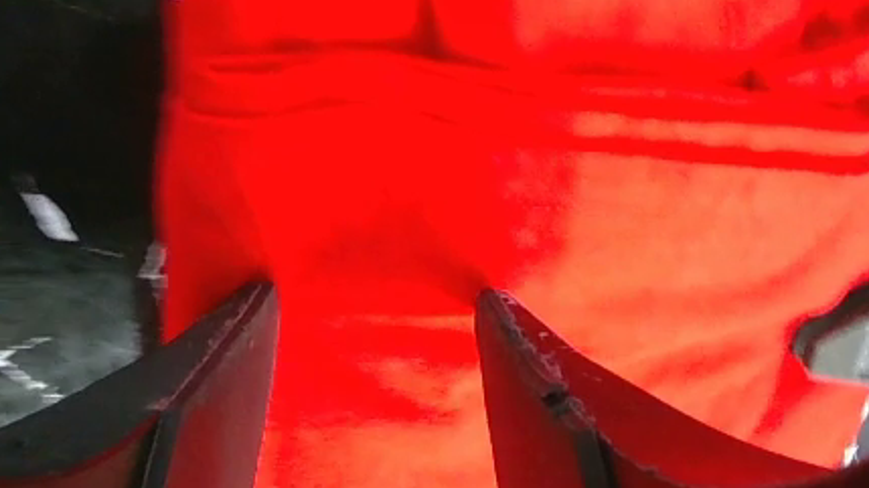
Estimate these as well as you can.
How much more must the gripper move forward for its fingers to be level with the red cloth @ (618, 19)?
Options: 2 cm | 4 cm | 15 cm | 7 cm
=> 4 cm
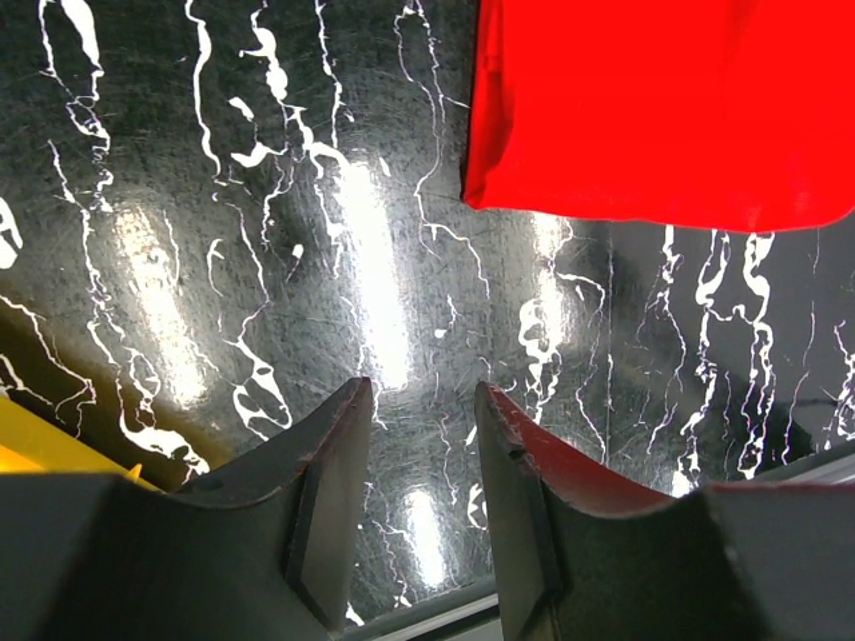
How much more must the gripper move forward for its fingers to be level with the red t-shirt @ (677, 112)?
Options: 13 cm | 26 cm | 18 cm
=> 18 cm
